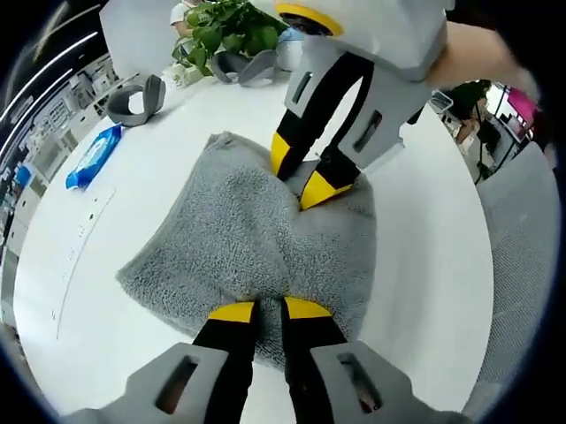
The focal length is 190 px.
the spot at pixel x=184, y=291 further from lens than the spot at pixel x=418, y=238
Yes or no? no
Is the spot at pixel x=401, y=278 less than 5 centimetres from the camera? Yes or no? no
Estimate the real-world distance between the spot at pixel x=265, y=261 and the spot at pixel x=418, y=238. 15.3 centimetres
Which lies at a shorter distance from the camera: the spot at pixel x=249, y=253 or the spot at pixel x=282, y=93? the spot at pixel x=249, y=253
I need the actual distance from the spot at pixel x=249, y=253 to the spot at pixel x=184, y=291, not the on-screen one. 4.9 centimetres
